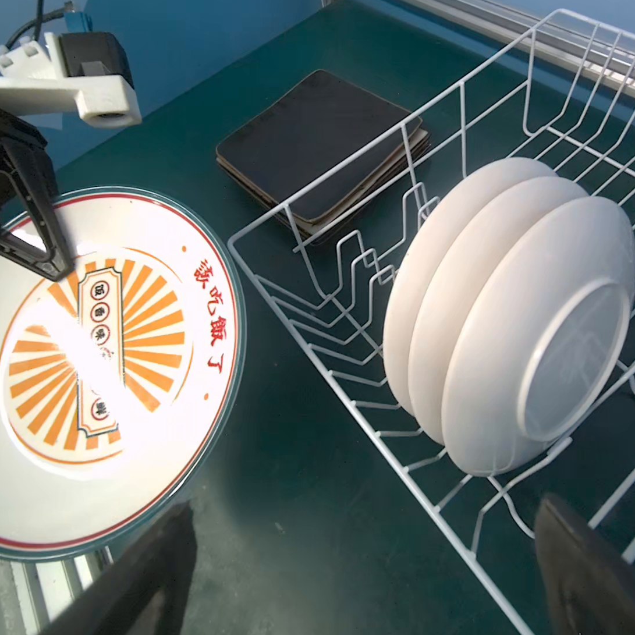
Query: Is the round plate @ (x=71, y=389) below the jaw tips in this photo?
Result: no
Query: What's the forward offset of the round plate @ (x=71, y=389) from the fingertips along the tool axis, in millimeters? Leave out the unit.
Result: 128
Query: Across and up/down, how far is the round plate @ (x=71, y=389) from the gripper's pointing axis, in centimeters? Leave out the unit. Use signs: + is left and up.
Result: (17.5, -6.3)
